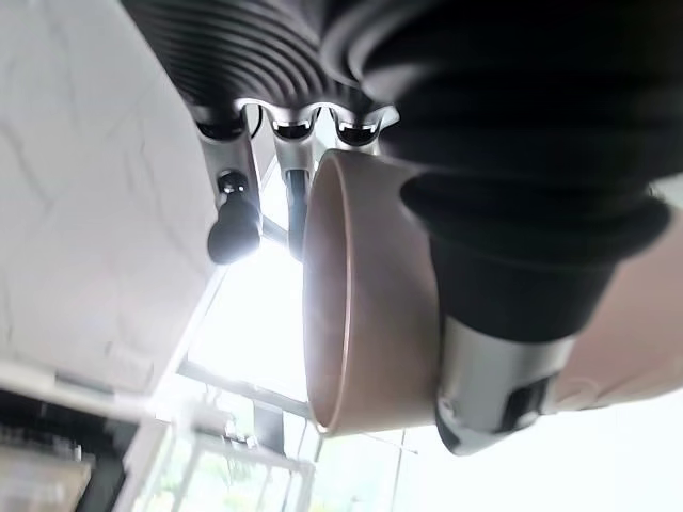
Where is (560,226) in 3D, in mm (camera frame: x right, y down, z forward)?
(33, -7, 51)

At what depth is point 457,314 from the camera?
72mm

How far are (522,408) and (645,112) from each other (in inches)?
2.41

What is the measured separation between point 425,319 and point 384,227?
0.089 feet

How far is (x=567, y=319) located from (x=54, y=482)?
1385mm

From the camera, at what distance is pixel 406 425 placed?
101 mm

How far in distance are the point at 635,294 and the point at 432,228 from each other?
0.273 feet

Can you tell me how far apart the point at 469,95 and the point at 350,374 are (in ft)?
0.230

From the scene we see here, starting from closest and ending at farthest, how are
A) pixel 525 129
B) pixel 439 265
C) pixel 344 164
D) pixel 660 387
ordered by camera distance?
1. pixel 525 129
2. pixel 439 265
3. pixel 344 164
4. pixel 660 387

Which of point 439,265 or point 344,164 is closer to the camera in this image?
point 439,265

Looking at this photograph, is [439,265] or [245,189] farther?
[245,189]

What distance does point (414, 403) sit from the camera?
94 millimetres

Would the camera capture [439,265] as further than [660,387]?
No

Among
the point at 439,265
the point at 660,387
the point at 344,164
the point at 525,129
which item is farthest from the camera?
the point at 660,387

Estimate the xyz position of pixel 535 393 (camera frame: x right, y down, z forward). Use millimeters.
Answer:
(43, 27, 74)

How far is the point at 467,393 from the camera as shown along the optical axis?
80 mm

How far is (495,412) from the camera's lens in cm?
7.7

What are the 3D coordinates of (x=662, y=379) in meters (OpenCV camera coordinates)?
(0.111, 0.037, 0.114)

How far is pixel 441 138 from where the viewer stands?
0.054m

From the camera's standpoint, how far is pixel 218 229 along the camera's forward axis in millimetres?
124

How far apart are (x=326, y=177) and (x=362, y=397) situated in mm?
75

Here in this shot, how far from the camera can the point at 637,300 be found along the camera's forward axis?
10.1 cm

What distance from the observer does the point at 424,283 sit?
0.087 metres
